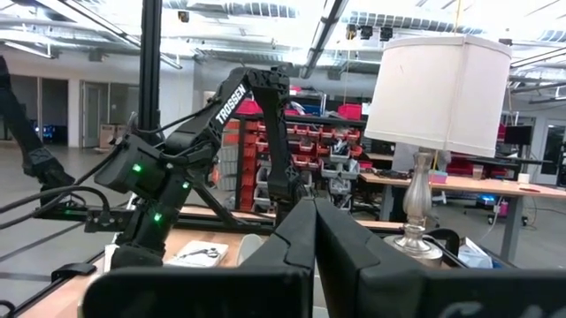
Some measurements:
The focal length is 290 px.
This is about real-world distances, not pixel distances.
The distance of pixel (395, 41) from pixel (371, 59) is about 4.3m.
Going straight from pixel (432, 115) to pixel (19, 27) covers 6.2m.
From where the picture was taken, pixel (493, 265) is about 2.0m away.
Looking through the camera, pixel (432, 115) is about 0.5m away.
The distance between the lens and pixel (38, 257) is 2.1m.
